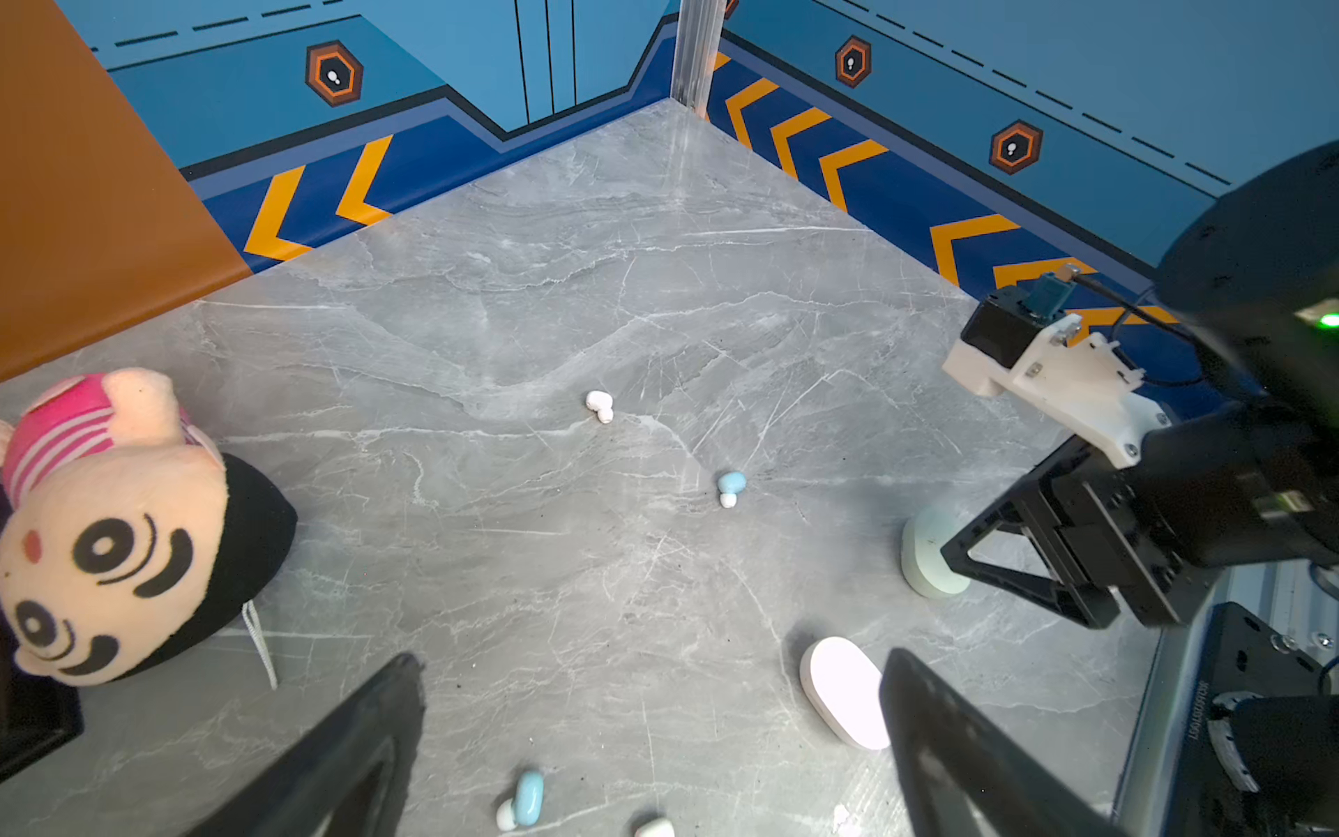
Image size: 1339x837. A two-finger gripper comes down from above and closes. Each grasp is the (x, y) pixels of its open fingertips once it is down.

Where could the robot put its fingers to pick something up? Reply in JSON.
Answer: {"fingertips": [[706, 476], [751, 507]]}

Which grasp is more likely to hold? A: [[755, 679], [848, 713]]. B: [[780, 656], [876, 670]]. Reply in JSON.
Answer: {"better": "B", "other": "finger_hits_object"}

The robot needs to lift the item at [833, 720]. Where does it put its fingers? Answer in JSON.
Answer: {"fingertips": [[778, 672], [882, 718]]}

